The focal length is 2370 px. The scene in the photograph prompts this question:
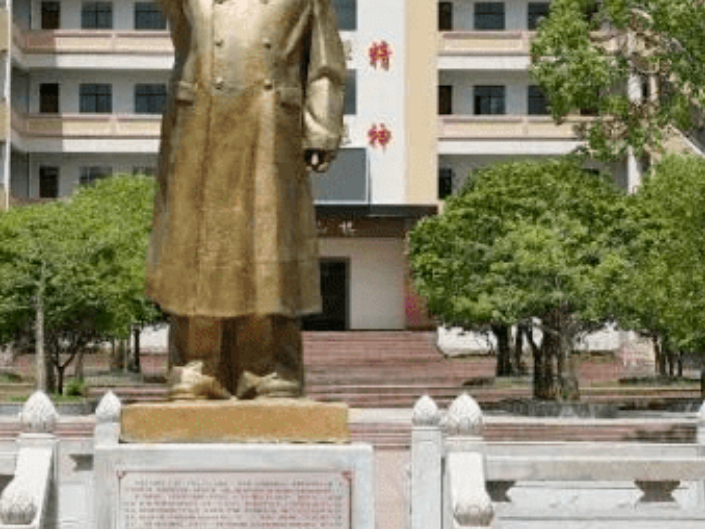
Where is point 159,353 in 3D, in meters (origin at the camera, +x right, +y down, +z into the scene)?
(-6.11, 2.79, 74.84)

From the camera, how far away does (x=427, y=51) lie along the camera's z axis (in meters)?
74.8

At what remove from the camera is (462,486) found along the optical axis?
40.4 feet

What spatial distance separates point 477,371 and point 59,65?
1876 cm

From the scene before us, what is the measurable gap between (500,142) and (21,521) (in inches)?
2544

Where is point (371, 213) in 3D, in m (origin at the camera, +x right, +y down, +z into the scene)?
(0.59, -1.62, 75.25)

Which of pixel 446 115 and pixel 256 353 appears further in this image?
pixel 446 115

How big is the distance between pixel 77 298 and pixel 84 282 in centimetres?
41

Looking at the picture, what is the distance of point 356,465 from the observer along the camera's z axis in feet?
43.2

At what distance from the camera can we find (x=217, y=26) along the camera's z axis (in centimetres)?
1395

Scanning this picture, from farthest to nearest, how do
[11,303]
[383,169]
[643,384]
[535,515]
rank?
[383,169]
[643,384]
[11,303]
[535,515]

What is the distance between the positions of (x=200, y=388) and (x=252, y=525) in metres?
1.01

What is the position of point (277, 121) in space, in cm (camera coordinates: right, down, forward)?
(-44, -84, 1391)

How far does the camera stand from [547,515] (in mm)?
12824

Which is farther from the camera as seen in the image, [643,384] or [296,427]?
[643,384]

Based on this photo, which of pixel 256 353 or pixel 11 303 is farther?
pixel 11 303

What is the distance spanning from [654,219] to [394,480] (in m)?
19.2

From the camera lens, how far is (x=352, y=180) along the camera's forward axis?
245 ft

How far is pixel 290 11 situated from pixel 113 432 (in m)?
2.68

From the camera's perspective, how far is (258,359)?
13.9 m

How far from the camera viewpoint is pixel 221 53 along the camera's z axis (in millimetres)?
13939

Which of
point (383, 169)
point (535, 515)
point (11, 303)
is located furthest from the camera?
point (383, 169)

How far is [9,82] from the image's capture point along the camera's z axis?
75.0 metres
